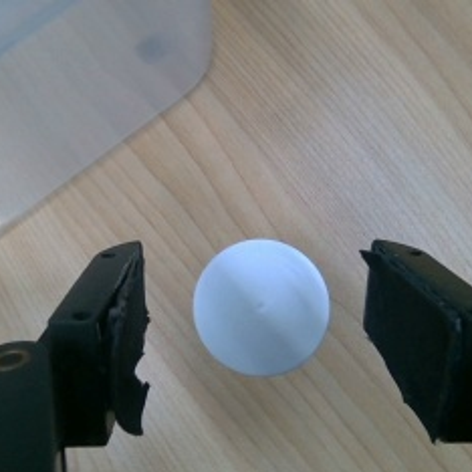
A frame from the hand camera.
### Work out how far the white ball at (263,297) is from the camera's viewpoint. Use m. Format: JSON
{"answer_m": 0.129}

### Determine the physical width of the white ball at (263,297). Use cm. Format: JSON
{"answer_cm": 3.9}

